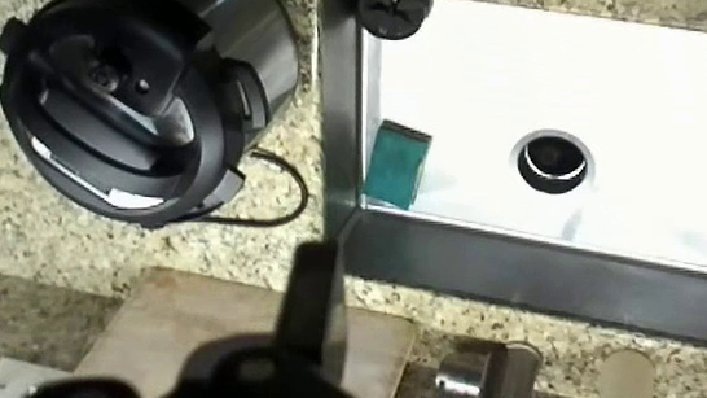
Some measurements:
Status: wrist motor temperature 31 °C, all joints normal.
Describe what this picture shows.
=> A speckled kitchen counter is seen from above, with a black-lidded pressure cooker, a sink with a green sponge in it, a wooden board, and dark gripper parts at the bottom edge.
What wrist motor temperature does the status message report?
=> 31 °C
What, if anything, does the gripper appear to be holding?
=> Nothing
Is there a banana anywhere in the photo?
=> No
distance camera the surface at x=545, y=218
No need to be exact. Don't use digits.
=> one hundred twenty-seven centimetres
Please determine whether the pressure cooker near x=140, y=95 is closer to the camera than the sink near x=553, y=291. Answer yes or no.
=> yes
